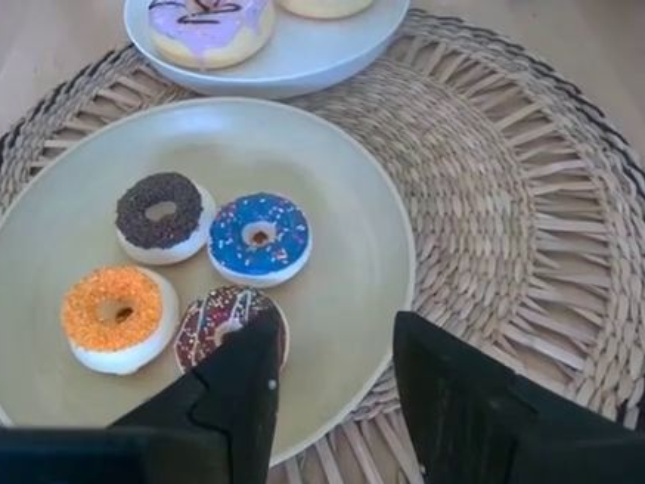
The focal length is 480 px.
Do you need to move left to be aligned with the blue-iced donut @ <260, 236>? yes
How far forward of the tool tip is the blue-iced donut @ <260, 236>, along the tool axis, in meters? It's 0.118 m.
